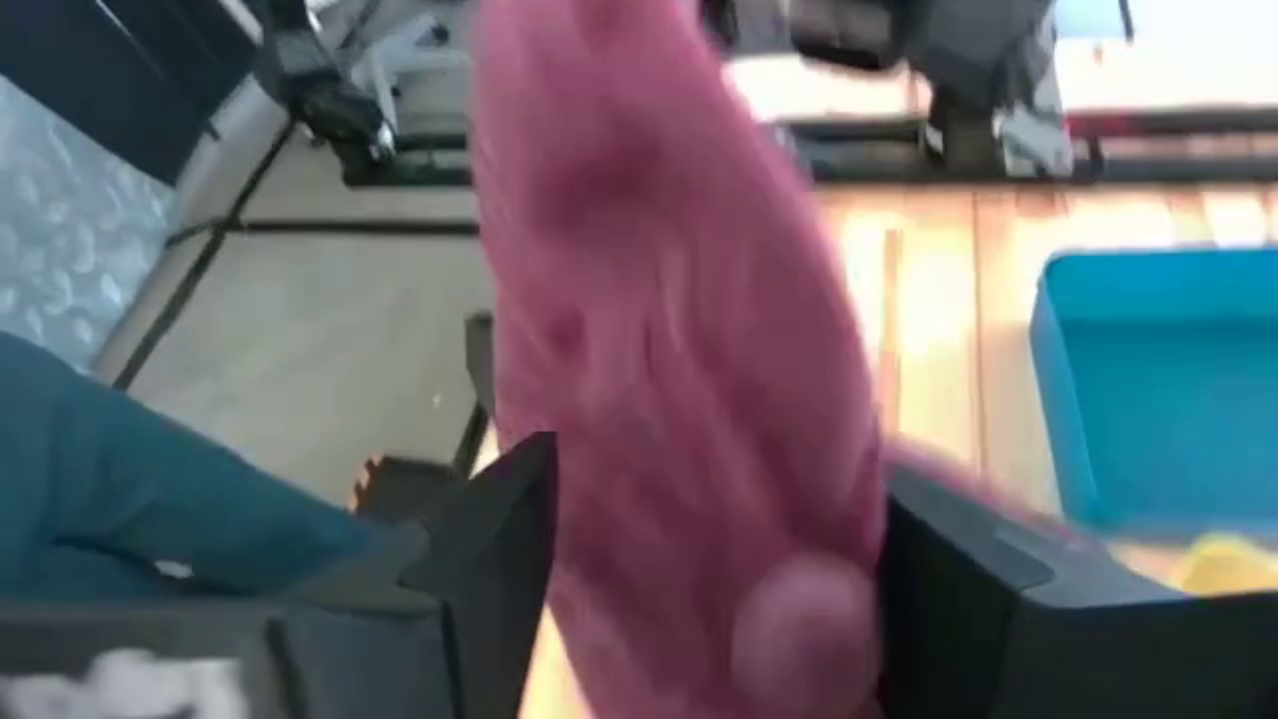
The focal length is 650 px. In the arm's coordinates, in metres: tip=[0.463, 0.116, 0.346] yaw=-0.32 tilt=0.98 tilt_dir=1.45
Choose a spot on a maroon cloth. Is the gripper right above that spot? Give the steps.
Maroon cloth: at (689, 402)
Going straight down, the gripper lands at: (701, 472)
Gap right in the picture ≈ 0.004 m
Gap up in the picture ≈ -0.002 m
Picture right, in the arm's axes = (cos(yaw), sin(yaw)) = (cos(-0.32), sin(-0.32)) = (0.949, -0.315)
Picture up, in the arm's axes = (-sin(yaw), cos(yaw)) = (0.315, 0.949)
Move = gap right × picture right + gap up × picture up = 0.004 × (0.949, -0.315) + (-0.002) × (0.315, 0.949) = (0.003, -0.003) m
Target = tip + move = (0.463, 0.116) + (0.003, -0.003) = (0.466, 0.113) m
Length of the move = √(0.003² + (-0.003)²) = 0.004 m
Lined up (within 0.02 m)? 0.004 < 0.02, so yes
